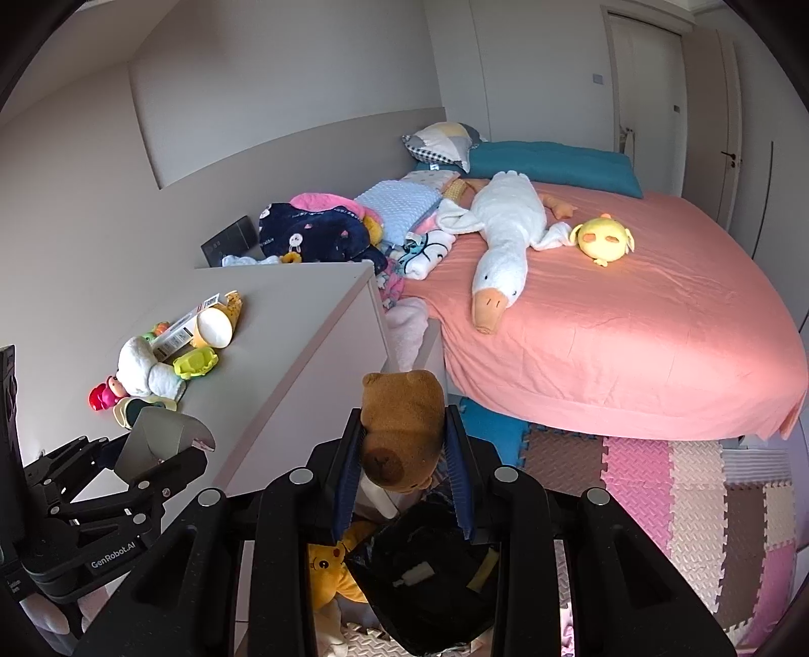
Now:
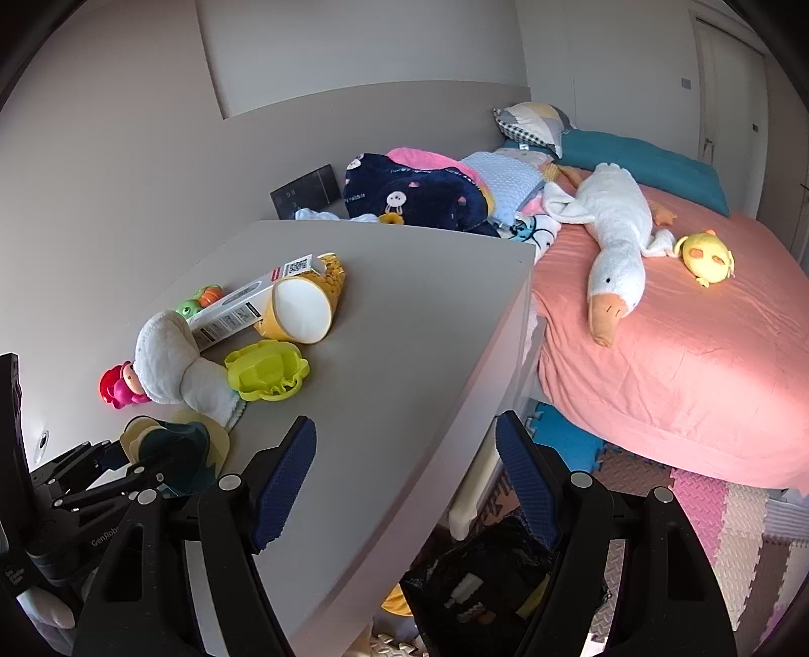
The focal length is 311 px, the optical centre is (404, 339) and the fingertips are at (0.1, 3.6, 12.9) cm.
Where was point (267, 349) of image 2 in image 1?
[195, 351]
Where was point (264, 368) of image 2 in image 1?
[193, 360]
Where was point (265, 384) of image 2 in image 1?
[194, 369]
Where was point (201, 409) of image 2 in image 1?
[160, 392]
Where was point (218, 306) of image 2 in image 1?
[167, 332]
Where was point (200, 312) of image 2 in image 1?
[156, 338]
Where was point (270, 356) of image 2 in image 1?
[196, 354]
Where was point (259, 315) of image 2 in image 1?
[192, 335]
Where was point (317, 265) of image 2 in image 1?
[222, 299]
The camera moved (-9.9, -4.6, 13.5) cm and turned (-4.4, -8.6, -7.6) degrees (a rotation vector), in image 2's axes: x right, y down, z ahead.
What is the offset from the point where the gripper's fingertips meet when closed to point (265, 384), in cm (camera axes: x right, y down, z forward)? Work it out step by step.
Match in image 1: (194, 369)
Lens distortion: large, but it mostly cancels out here
With the camera's turn undone = (194, 369) rotated by (4.4, 8.6, 7.6) degrees = (256, 321)
Parallax in y = 321 - 384 = -63 px
Pixels from centre = 321 - 339 = -18 px
Depth = (focal length * move down - pixels from centre * move ahead) / parallax = (311 * (-4.6) - (-18) * 13.5) / (-63) = (-1430.6 - (-243)) / (-63) = -1187.6 / (-63) = 18.9 cm
Right of the camera ~ -9.2 cm
Down from the camera ~ 2.9 cm
Offset = (right, down, depth) - fingertips = (-9.2, 2.9, 18.9) - (0.1, 3.6, 12.9) = (-9.3, -0.7, 6.0) cm
Between the fingers? no
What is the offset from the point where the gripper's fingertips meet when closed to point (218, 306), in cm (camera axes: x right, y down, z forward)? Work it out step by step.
Match in image 1: (167, 332)
Lens distortion: too large to triangulate
Depth ~ 24.2 cm
Right of the camera ~ -16.7 cm
Down from the camera ~ -3.0 cm
Offset = (right, down, depth) - fingertips = (-16.7, -3.0, 24.2) - (0.1, 3.6, 12.9) = (-16.8, -6.6, 11.3) cm
Between the fingers? no
